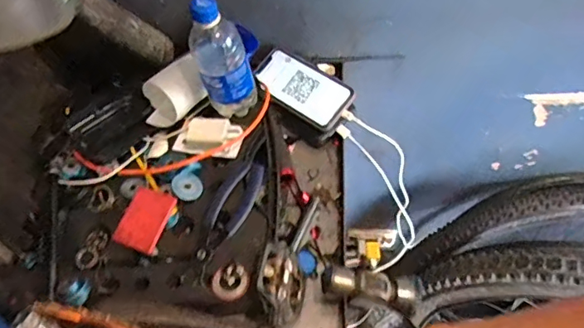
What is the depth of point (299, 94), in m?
0.762
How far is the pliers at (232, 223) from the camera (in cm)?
61.3
